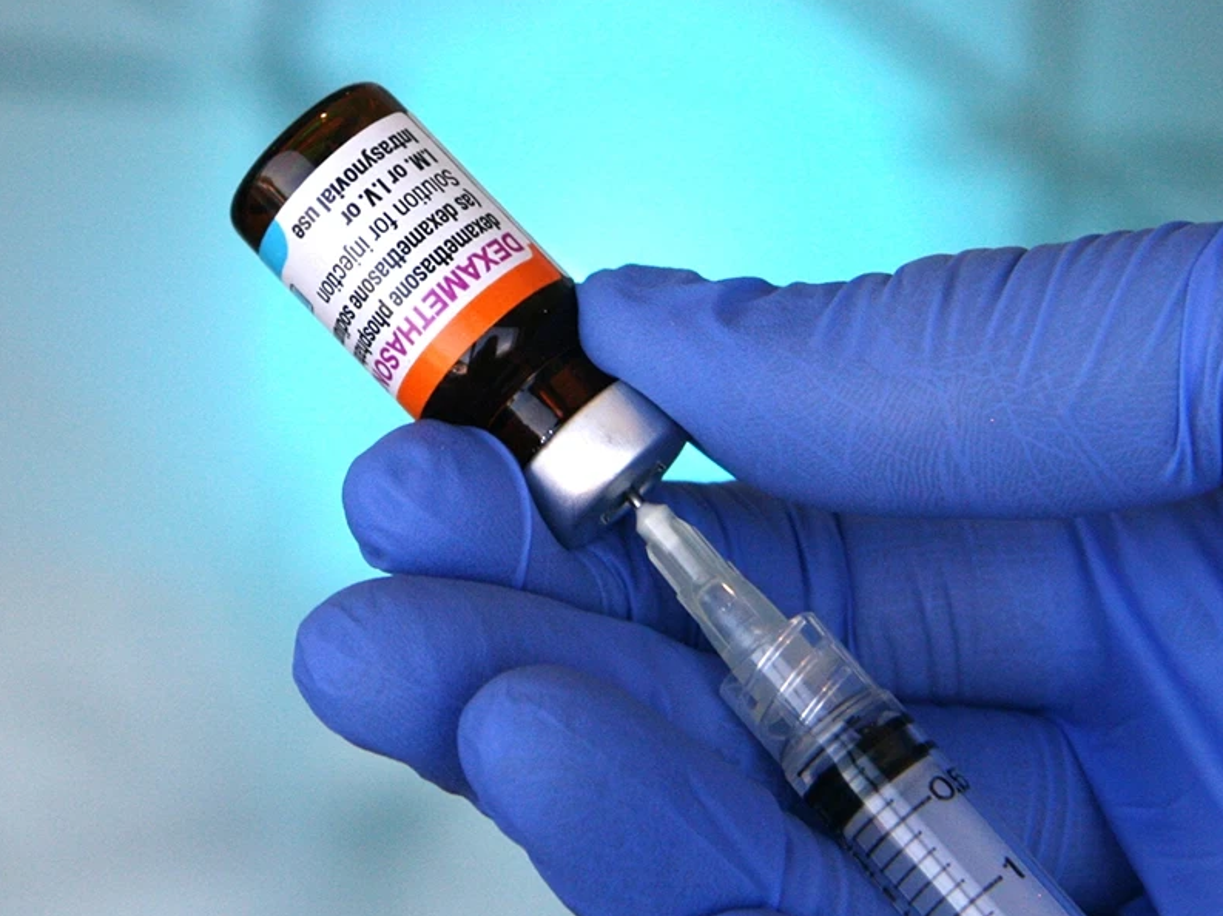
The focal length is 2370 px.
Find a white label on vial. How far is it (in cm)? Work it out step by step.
Location: (401, 255)
Edge pixels: (320, 165), (480, 333)
Span in the image = √((480 − 320)² + (333 − 165)²) = 232 px
Actual span ≈ 1.9 cm
Distance = focal length × actual span / span in the image = 2370 × 1.9 / 232 = 19.4 cm
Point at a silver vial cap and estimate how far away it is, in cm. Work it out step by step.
Location: (602, 461)
Edge pixels: (546, 521), (654, 404)
Span in the image = √((654 − 546)² + (521 − 404)²) = 159 px
Actual span ≈ 1.3 cm
Distance = focal length × actual span / span in the image = 2370 × 1.3 / 159 = 19.4 cm
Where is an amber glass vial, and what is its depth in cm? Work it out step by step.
Location: (446, 299)
Edge pixels: (283, 131), (631, 489)
Span in the image = √((631 − 283)² + (489 − 131)²) = 499 px
Actual span ≈ 4.0 cm
Distance = focal length × actual span / span in the image = 2370 × 4.0 / 499 = 19.0 cm
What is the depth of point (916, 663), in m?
0.22
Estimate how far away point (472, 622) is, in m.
0.19
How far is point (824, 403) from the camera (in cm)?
19.9
